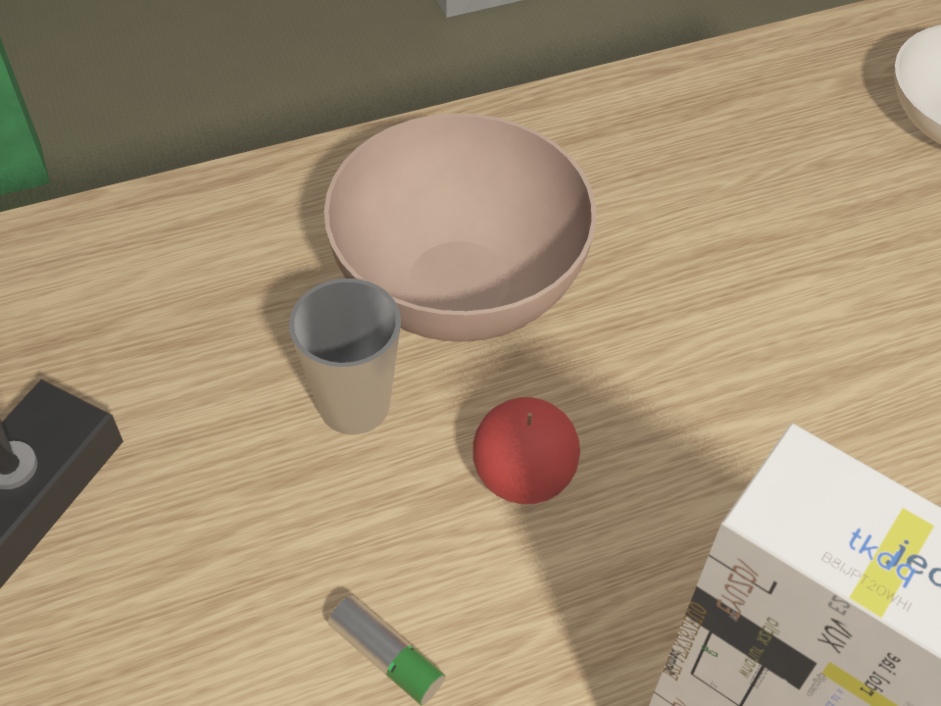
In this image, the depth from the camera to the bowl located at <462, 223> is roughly 84.9 cm.
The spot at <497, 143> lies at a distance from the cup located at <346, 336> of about 18.3 cm.
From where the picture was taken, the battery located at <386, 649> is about 64.9 cm away.
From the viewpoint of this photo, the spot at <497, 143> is 82.6 cm away.
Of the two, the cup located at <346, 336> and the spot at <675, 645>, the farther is the cup located at <346, 336>.
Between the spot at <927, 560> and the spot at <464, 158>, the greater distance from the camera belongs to the spot at <464, 158>.
